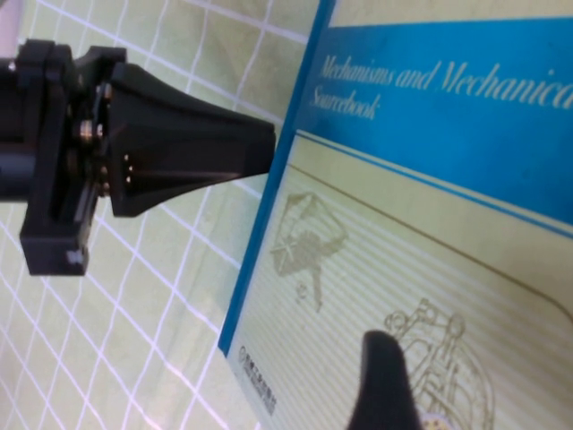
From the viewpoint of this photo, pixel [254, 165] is 25 cm away.
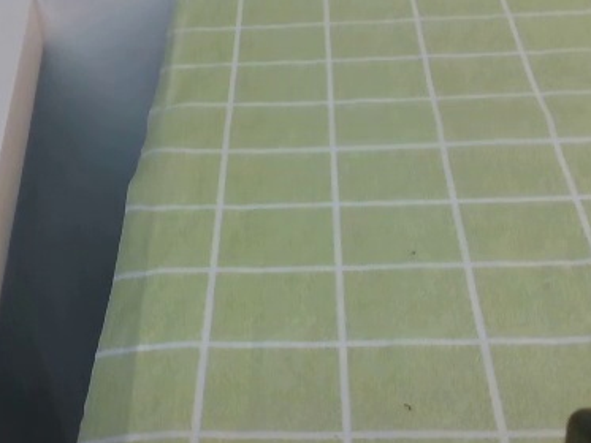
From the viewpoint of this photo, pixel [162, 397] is 34 cm away.
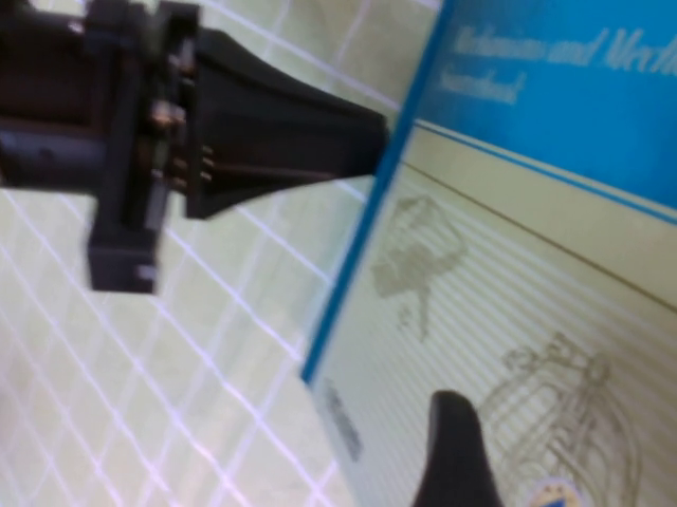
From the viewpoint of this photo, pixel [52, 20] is 20 cm away.
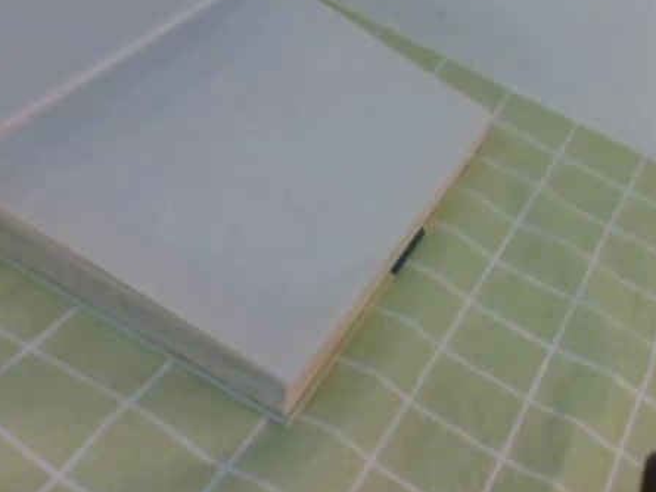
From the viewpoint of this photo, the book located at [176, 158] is 43 cm away.
